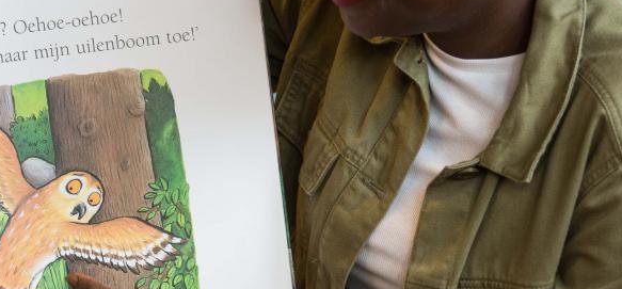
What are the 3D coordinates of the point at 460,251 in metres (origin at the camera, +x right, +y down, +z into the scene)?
(0.14, 0.10, 1.23)

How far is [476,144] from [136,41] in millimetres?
360

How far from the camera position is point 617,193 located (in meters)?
1.17

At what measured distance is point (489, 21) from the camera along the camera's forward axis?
1279 mm

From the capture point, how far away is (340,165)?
4.31ft

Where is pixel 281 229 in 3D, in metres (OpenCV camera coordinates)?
(-0.03, 0.09, 1.28)

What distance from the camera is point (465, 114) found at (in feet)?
4.23

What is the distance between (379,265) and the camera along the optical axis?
4.22 feet

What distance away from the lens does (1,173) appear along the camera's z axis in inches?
47.9

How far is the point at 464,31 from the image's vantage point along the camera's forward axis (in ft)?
4.22

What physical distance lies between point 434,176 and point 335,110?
0.44ft

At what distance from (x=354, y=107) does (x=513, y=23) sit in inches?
7.4

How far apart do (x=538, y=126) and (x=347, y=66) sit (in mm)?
227

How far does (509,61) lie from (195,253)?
1.22ft

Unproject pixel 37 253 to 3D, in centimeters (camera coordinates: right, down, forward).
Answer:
(-27, 11, 122)

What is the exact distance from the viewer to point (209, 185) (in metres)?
1.27

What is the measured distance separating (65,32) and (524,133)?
464mm

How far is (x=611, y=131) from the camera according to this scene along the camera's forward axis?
118 centimetres
